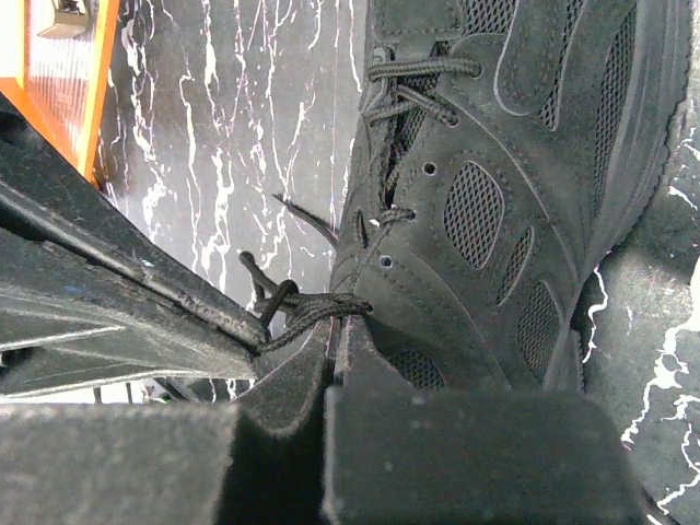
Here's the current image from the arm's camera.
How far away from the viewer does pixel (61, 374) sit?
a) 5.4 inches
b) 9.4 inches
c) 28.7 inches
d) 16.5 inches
a
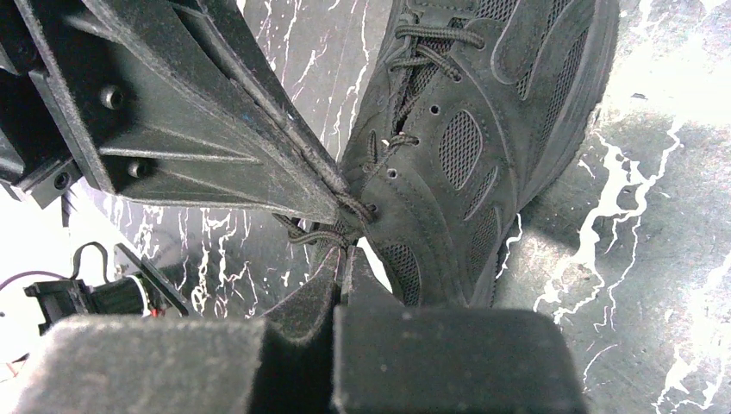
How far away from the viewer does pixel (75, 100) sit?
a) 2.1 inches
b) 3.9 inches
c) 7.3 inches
b
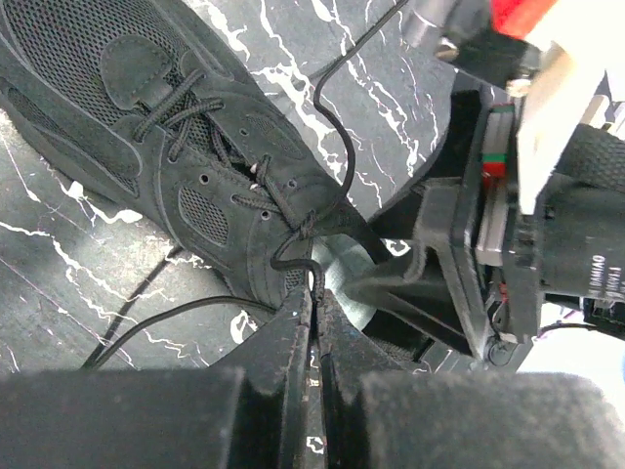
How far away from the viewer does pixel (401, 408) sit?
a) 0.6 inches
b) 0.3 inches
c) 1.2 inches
c
